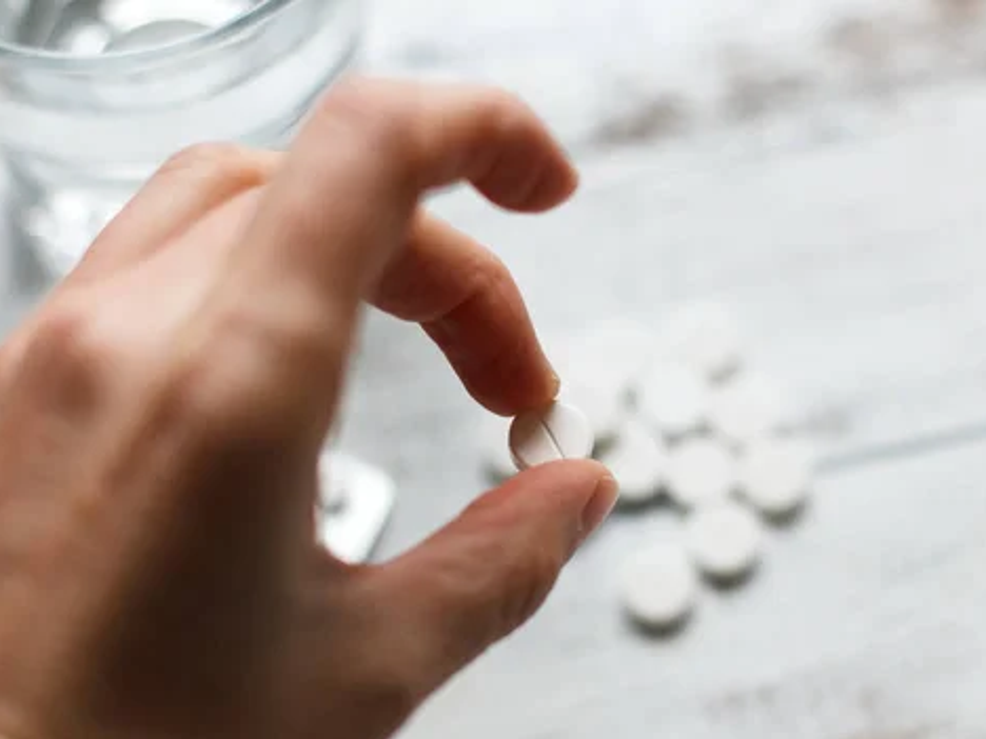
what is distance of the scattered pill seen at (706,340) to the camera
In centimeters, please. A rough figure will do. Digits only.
26
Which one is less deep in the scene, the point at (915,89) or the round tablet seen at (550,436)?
round tablet seen at (550,436)
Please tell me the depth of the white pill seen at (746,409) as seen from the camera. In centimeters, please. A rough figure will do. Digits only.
25
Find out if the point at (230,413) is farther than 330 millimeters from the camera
No
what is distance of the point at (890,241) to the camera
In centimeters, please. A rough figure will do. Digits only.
27
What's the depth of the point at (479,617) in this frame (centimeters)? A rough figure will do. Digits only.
18
